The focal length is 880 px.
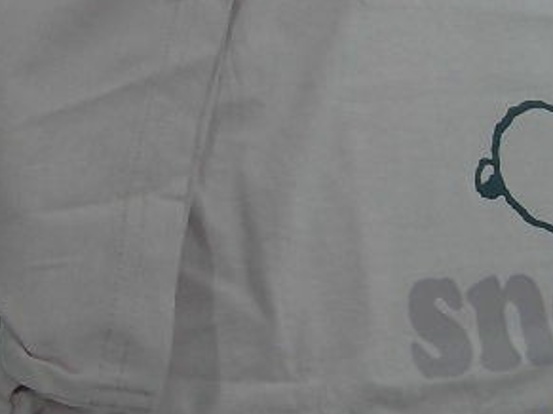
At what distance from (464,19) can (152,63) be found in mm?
140

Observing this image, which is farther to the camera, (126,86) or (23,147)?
(126,86)

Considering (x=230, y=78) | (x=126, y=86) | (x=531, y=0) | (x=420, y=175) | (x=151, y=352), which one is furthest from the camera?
(x=531, y=0)

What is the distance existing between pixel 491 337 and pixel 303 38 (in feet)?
0.431

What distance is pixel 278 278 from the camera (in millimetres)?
304

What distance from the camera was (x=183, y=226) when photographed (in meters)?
0.285

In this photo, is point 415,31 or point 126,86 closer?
point 126,86

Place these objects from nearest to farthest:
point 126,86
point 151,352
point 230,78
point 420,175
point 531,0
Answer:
point 151,352
point 126,86
point 230,78
point 420,175
point 531,0

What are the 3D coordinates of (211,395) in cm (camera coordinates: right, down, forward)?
(-2.1, 6.0, 28.6)

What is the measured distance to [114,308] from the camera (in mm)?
265

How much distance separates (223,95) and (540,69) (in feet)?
0.487

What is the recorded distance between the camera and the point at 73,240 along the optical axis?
0.266m

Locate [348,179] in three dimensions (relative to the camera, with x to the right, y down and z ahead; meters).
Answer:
(0.026, -0.010, 0.324)

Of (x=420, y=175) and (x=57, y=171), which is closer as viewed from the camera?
(x=57, y=171)

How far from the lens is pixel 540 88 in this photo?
1.230ft

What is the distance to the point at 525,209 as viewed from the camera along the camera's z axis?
358mm

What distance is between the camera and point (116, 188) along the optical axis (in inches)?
11.02

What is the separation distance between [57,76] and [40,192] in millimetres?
40

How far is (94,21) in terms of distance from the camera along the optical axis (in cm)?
29.1

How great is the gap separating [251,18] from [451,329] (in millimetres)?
135

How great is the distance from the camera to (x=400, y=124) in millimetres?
339

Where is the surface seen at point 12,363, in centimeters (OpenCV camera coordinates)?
(-7.3, 4.4, 24.7)

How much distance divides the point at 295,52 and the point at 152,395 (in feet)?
0.445
